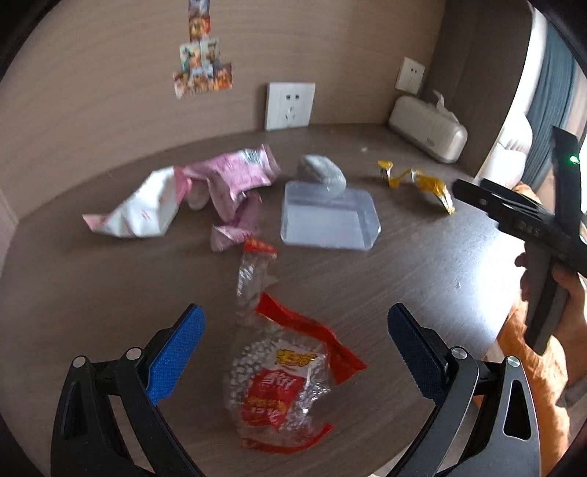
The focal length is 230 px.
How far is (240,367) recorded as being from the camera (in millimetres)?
111

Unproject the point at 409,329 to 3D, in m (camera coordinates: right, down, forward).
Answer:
(0.050, 0.036, 0.084)

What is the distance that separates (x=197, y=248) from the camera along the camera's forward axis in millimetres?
184

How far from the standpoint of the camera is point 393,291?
179 millimetres

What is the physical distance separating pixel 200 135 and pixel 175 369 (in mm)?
334

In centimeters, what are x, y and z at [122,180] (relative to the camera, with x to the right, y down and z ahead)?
(-23.5, -8.9, 23.5)

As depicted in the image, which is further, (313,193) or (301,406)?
(313,193)

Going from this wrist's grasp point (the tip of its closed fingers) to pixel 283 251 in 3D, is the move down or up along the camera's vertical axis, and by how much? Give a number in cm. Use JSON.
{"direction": "up", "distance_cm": 2.9}

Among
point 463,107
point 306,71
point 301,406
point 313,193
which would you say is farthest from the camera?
point 463,107

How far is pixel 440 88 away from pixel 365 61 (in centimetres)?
22.7

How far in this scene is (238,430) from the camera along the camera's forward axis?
0.326 feet

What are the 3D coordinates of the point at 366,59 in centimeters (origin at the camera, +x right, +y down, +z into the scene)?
(13.7, -34.9, 29.9)

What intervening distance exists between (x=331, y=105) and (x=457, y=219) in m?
0.298

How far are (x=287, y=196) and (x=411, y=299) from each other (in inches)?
5.93

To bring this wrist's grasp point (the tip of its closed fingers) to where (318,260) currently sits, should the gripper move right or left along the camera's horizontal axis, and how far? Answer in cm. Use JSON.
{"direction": "right", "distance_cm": 2.2}

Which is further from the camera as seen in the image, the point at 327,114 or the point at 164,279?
the point at 327,114

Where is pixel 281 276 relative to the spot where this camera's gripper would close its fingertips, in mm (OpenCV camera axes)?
(-10, -10, 47)

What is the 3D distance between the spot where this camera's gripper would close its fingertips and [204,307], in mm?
70

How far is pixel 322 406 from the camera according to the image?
119 millimetres

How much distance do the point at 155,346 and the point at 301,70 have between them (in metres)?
0.392

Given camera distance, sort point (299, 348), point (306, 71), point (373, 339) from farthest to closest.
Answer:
point (306, 71) → point (373, 339) → point (299, 348)

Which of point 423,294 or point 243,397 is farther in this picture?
point 423,294

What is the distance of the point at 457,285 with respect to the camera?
190 mm

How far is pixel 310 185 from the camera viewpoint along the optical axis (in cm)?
20.8

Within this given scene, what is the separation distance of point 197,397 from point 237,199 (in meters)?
0.160

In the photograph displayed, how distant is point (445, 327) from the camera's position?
0.160 metres

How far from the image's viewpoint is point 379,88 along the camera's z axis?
0.365 metres
